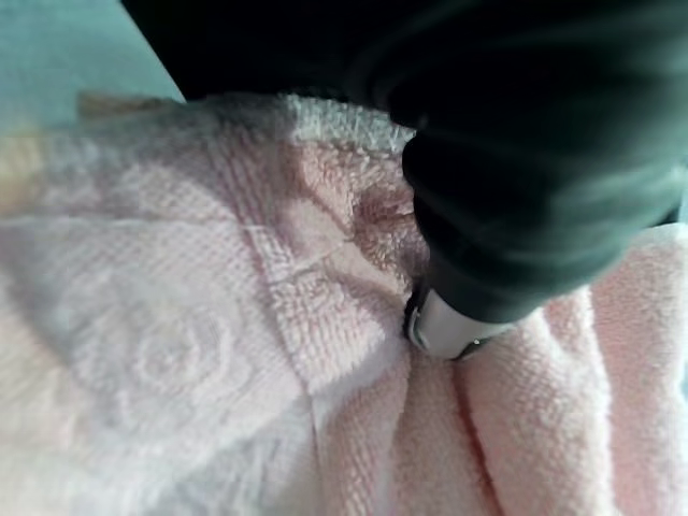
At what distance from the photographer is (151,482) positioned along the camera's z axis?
0.370ft

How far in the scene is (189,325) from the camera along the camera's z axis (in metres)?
0.118

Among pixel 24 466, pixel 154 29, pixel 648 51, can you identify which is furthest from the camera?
pixel 154 29

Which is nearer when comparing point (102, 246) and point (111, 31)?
point (102, 246)

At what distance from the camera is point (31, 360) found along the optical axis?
0.108 meters

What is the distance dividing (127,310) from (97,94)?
0.093m

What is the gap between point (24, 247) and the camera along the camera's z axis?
11.3 cm

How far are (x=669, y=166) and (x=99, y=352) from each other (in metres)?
0.155

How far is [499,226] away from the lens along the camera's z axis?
71mm

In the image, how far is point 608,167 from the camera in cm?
7.1

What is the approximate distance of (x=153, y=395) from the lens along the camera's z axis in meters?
0.115

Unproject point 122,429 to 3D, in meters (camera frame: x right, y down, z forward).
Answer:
(-0.076, 0.050, 0.112)

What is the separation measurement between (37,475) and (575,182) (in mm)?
176

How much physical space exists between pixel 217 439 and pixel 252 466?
15 millimetres

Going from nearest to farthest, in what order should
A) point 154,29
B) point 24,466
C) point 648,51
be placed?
point 648,51 < point 24,466 < point 154,29

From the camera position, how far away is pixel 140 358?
115mm

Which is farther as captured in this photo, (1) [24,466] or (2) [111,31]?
(2) [111,31]

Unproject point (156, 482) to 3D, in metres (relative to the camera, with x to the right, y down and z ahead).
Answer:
(-0.066, 0.068, 0.113)

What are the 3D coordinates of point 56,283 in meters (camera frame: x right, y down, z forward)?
(-0.100, 0.001, 0.114)

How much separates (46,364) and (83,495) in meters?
0.044

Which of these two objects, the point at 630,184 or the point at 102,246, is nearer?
the point at 630,184

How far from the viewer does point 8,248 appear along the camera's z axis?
0.112m

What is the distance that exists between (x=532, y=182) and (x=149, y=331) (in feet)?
0.401
